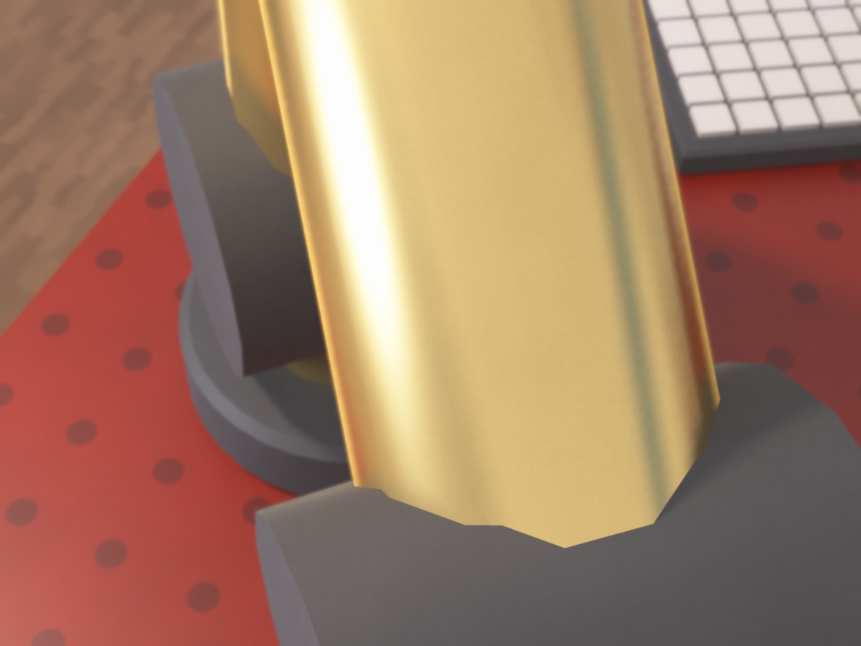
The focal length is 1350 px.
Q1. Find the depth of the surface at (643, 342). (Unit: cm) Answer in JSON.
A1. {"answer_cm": 25.1}

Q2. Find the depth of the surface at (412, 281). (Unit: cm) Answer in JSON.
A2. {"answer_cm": 24.8}

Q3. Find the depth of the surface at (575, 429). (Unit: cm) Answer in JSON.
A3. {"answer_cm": 24.5}

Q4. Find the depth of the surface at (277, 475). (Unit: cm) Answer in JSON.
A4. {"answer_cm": 48.0}

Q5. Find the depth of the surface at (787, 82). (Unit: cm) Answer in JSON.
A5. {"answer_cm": 60.6}

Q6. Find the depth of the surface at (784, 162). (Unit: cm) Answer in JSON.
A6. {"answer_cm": 59.4}

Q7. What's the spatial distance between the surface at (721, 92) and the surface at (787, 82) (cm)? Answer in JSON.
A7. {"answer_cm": 3.0}

